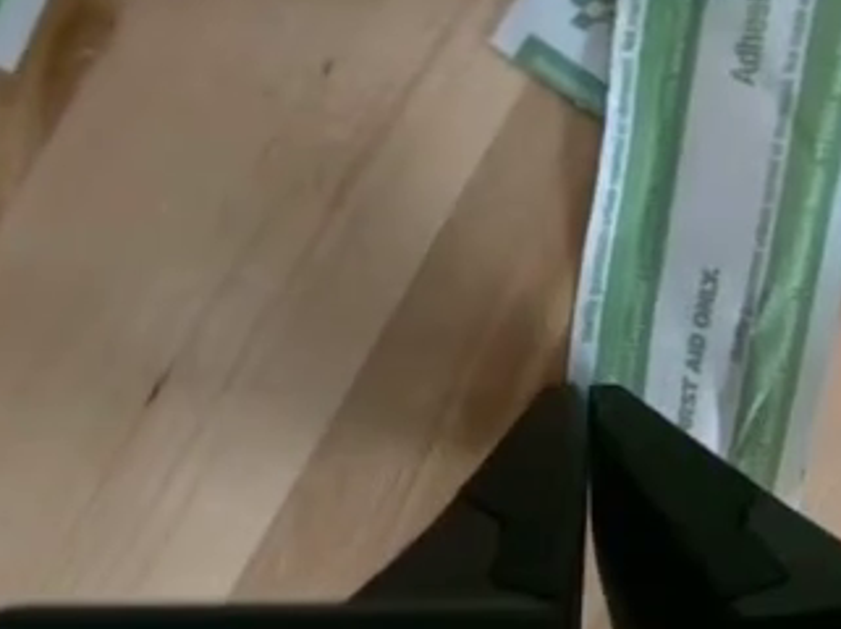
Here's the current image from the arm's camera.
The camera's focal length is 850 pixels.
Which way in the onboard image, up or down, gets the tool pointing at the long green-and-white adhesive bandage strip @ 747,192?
Up.
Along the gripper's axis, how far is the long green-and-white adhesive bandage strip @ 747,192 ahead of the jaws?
Approx. 0.4 in.
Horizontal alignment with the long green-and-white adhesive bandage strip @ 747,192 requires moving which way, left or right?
Right.
